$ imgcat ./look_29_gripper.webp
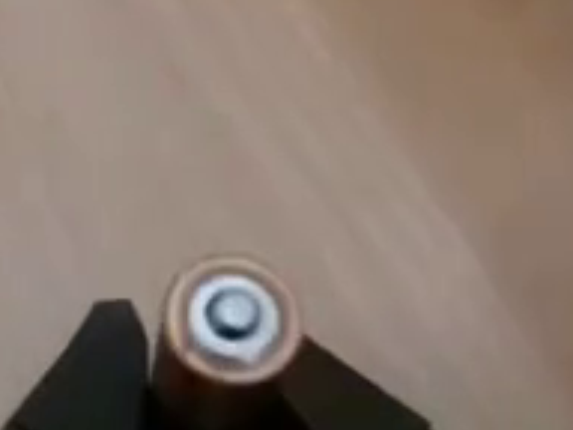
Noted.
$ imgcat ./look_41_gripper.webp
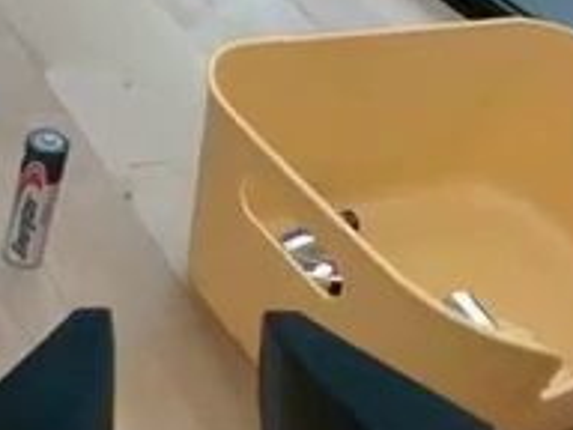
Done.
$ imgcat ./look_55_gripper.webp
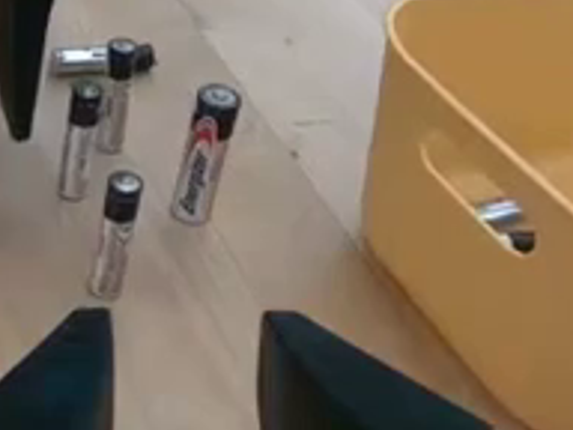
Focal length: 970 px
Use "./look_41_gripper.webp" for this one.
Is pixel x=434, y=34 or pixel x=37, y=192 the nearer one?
Pixel x=37, y=192 is closest.
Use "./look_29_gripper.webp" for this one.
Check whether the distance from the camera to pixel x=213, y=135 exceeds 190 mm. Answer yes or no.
No
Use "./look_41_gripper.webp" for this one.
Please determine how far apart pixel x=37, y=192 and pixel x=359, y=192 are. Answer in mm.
I get 149 mm.
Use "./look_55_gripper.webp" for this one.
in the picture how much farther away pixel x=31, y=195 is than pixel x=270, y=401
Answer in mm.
219 mm, approximately.
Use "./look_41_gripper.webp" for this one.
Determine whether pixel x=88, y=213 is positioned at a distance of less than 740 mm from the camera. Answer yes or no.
Yes
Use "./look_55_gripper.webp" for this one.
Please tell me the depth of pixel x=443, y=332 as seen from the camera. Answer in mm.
The depth is 312 mm.
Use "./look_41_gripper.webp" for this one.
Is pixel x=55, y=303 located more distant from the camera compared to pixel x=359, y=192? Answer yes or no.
No
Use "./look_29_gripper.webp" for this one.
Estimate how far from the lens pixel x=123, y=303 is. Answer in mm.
106 mm.
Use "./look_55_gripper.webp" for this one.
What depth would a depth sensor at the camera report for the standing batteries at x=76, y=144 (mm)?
Roughly 311 mm.
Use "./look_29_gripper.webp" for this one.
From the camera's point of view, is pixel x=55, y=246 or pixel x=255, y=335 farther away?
Pixel x=55, y=246 sits farther back.
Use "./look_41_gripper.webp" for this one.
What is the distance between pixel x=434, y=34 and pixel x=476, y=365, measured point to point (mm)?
169 mm
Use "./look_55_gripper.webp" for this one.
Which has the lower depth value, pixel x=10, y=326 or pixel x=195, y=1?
Pixel x=10, y=326 is closest.
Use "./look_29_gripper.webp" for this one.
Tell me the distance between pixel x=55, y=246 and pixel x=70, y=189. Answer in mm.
The distance is about 8 mm.
